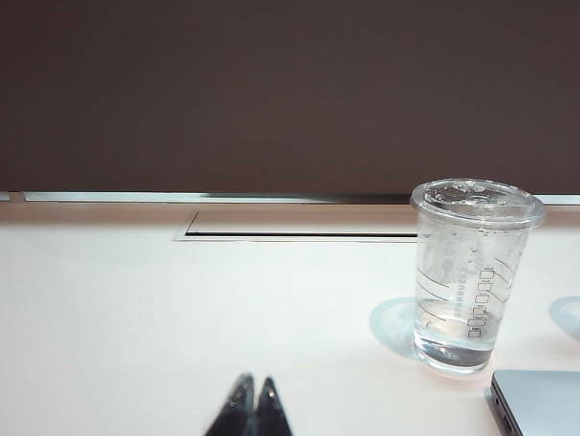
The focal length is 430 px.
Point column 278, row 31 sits 63.6 centimeters from the camera.
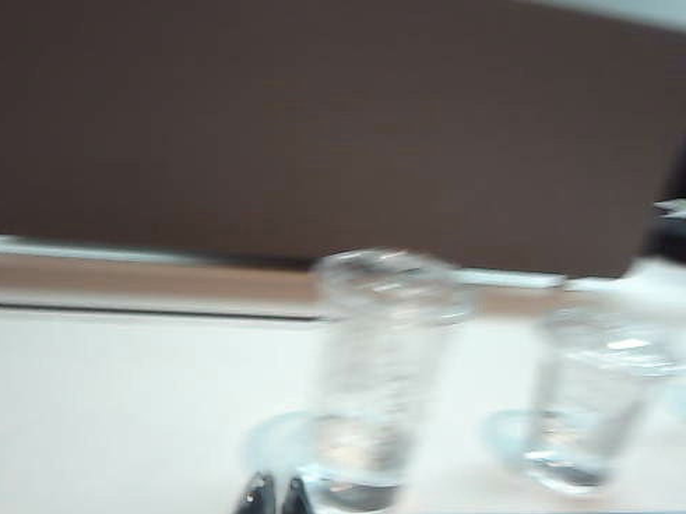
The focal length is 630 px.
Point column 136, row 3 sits 62.3 centimeters from the camera.
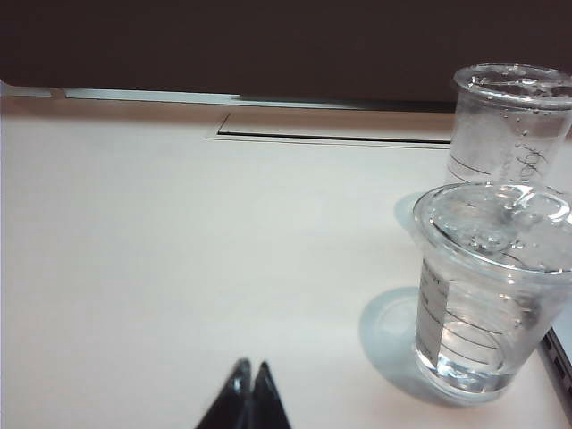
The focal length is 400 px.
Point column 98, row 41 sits 67.7 centimeters from the camera.
